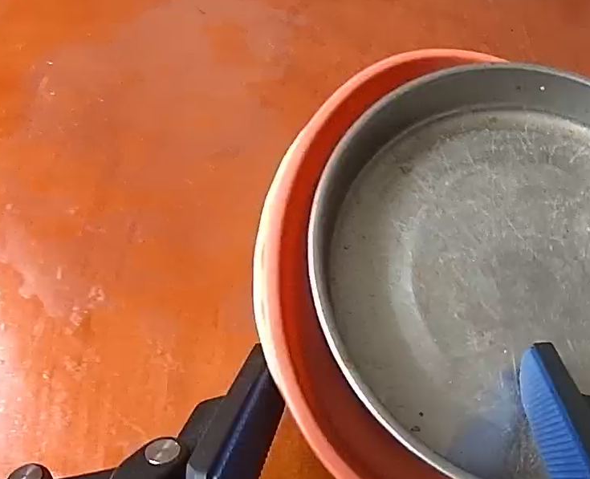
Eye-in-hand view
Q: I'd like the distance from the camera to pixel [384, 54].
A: 20.6 cm
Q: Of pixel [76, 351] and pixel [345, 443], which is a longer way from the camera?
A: pixel [76, 351]
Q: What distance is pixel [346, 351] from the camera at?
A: 10.7 cm
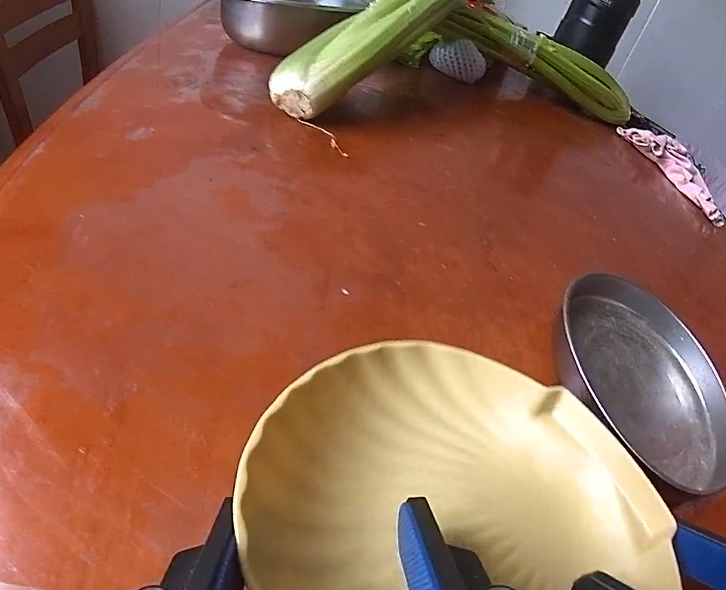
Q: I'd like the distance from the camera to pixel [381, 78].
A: 42.6 cm
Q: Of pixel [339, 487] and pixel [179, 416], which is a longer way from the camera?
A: pixel [179, 416]
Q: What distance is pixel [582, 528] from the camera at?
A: 13.7 cm
